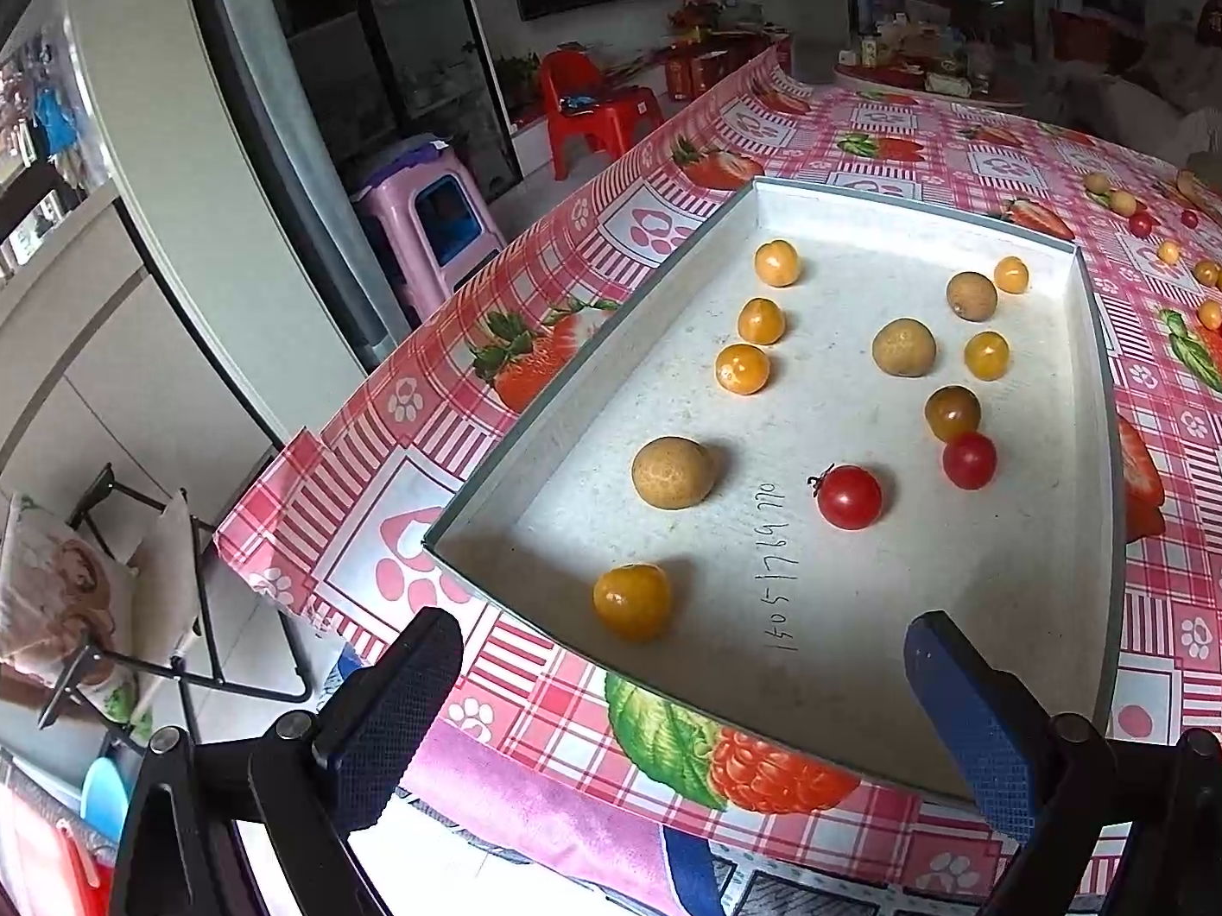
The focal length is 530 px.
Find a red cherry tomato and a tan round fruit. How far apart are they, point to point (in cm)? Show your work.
Red cherry tomato: at (849, 497), depth ≈ 16.7 cm
Tan round fruit: at (674, 471), depth ≈ 17.6 cm
Difference in the image plane ≈ 5.7 cm
Depth difference = 17.6 − 16.7 = 0.9 cm
Straight-line distance = √(difference in the image plane² + depth difference²) = √(5.7² + 0.9²) = 5.8 cm
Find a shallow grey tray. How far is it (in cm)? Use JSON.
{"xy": [1105, 405], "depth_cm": 15.9}
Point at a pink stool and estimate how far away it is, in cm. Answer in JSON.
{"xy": [430, 215], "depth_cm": 120.4}
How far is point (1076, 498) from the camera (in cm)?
16.8
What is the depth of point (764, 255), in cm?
26.4
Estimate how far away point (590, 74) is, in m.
1.741
